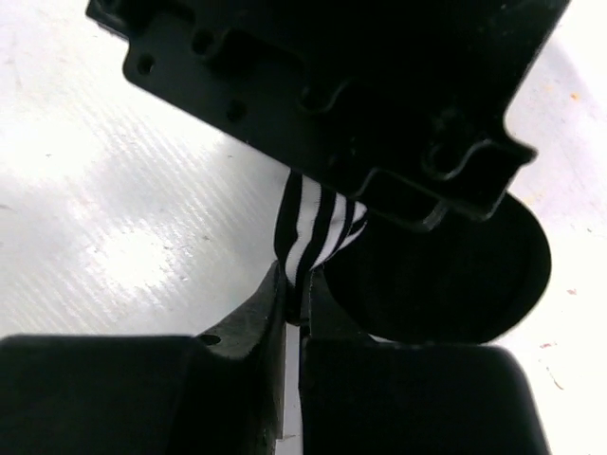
In this picture, how far from the camera is the spot at pixel 457,42?
Answer: 4.4 cm
In this picture, how far from the camera is the spot at pixel 338,432?
Answer: 2.9 cm
In this picture, how far from the camera is the spot at pixel 202,97?
Answer: 6.0 cm
In this picture, how far from the camera is the spot at pixel 536,391?
Answer: 16.4 cm
In this picture, how far from the camera is the spot at pixel 552,67?
Answer: 16.9 cm
In this picture, how far from the camera is the spot at pixel 436,426?
Answer: 2.9 cm
Where along the depth axis is the spot at pixel 254,108, counting from the camera?
Answer: 5.8 cm
How far do you reckon the spot at pixel 202,97 is from the spot at pixel 436,426?
Answer: 5.5 cm
